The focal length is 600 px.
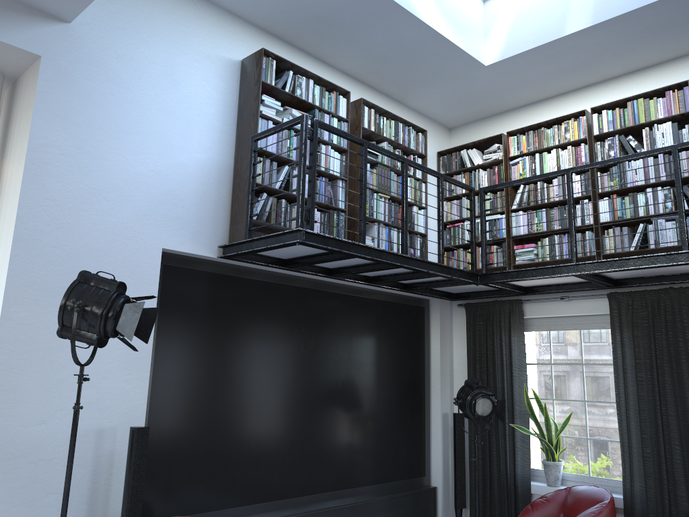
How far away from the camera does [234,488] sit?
4.55m

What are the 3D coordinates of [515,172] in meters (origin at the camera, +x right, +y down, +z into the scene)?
(1.79, -0.65, 6.23)

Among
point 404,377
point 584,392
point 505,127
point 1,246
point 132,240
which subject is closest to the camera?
point 1,246

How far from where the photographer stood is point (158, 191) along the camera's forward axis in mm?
4315

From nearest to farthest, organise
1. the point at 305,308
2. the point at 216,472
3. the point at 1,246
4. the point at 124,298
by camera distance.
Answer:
1. the point at 124,298
2. the point at 1,246
3. the point at 216,472
4. the point at 305,308

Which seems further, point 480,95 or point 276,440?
point 480,95

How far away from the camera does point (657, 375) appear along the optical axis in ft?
16.7

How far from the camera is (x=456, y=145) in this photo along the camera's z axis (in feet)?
23.5

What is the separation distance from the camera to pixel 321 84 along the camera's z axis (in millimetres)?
5417

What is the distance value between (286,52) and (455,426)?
4.09m

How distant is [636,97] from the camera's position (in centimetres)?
551

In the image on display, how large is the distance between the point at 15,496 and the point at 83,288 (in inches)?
51.9

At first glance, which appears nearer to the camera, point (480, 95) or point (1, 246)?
point (1, 246)

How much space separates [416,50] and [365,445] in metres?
3.73

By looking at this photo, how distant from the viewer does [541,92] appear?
628 cm

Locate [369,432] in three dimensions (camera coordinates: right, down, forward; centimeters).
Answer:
(23, 189, 569)

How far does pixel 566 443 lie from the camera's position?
227 inches

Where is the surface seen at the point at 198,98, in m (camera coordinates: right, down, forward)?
(-1.14, -1.07, 4.68)

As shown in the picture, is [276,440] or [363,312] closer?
[276,440]

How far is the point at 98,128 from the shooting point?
4.06 m

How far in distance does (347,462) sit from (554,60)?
4.22 m

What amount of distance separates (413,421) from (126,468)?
3.26 metres

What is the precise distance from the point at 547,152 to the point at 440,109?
4.29 feet
